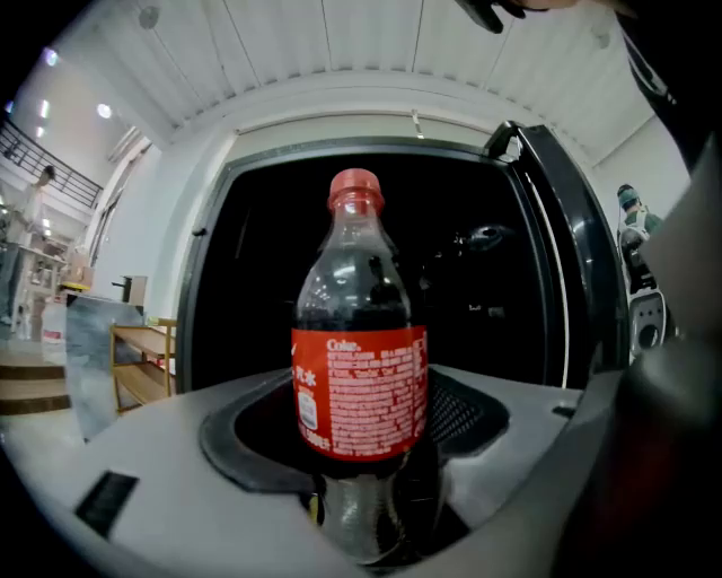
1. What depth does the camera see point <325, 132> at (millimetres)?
1132 mm
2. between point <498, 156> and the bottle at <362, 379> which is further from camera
Point <498, 156>
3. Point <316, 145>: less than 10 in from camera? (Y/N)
Y
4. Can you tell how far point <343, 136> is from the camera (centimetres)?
111 cm
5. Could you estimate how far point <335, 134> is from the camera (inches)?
44 in
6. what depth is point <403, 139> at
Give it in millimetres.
145 mm
